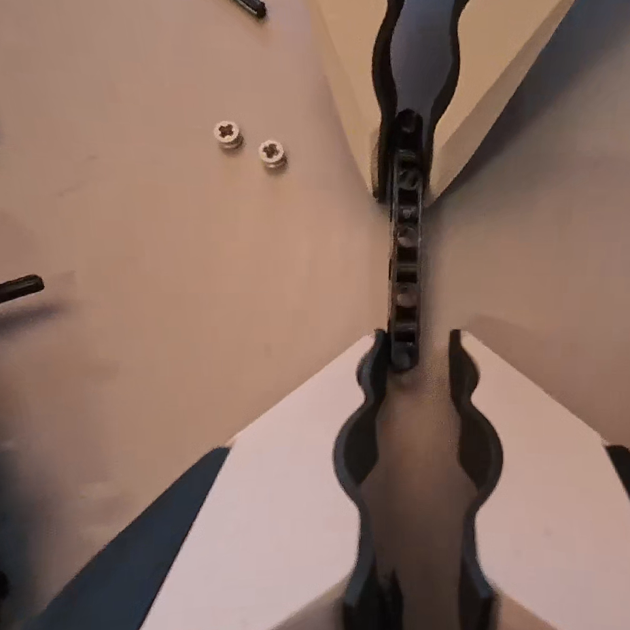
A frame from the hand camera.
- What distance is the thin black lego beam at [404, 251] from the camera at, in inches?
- From the lens, the thin black lego beam at [404, 251] is about 6.0in away.
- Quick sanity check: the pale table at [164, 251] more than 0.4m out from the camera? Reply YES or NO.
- NO
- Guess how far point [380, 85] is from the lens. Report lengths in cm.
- In this image, the depth of point [380, 85] is roughly 14.4cm.
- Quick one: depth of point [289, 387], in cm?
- The distance between the lens and point [289, 387] is 15.7cm.
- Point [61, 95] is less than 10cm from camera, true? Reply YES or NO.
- NO
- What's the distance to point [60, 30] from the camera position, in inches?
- The camera sees point [60, 30] at a depth of 8.2in.
